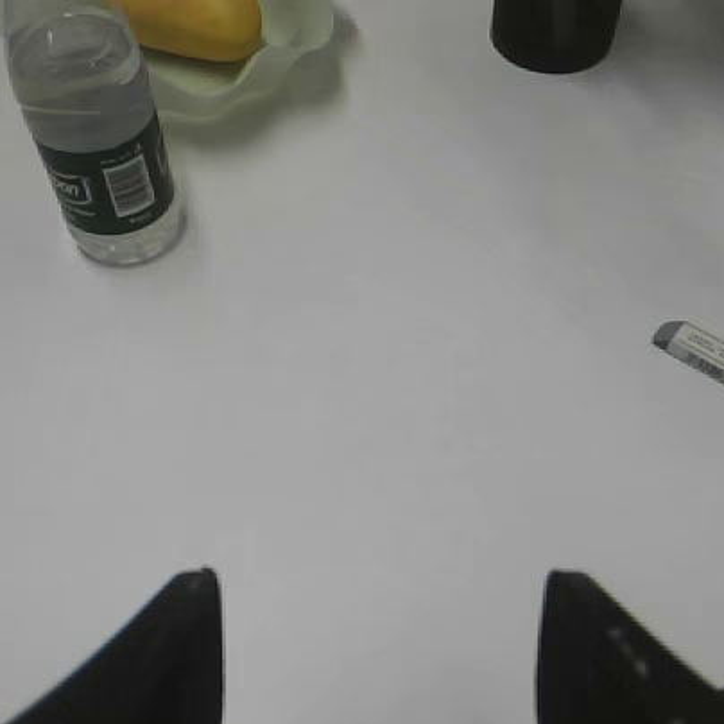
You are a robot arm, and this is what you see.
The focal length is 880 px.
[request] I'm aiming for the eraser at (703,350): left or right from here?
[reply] Right.
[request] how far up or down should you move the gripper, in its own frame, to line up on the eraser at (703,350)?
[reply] Down 57 millimeters.
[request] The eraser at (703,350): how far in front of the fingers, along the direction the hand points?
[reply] 300 millimeters.
